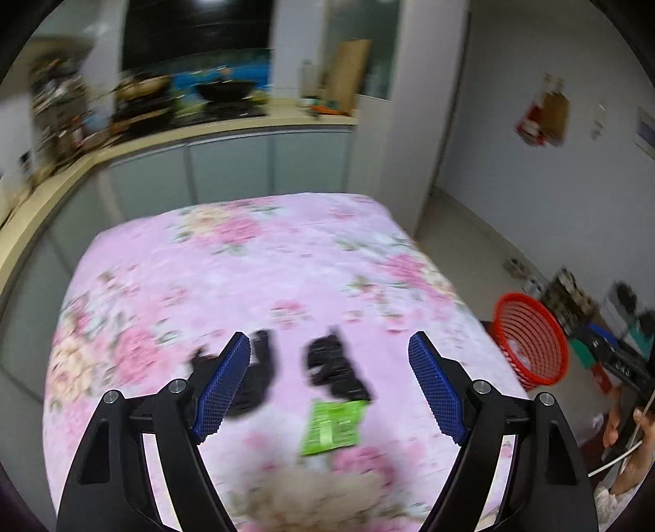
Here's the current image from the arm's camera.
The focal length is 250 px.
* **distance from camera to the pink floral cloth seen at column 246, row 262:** 14.7 inches.
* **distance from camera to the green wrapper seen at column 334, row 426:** 7.9 inches.
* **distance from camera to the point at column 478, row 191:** 75.4 inches.
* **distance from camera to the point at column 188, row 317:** 11.4 inches.
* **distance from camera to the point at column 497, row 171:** 65.4 inches.
